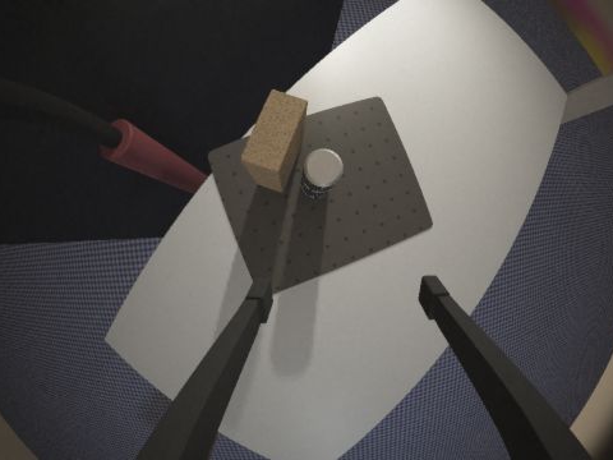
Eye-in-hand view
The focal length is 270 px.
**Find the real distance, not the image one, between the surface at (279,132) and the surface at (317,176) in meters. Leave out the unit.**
0.078

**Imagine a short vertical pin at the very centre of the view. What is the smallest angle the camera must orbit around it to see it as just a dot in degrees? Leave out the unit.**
3

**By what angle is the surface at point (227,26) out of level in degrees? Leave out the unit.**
90

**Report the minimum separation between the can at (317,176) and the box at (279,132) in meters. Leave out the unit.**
0.022

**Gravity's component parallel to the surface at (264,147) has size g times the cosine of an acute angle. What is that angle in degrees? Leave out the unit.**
90

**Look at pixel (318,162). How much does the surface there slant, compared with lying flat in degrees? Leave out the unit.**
0

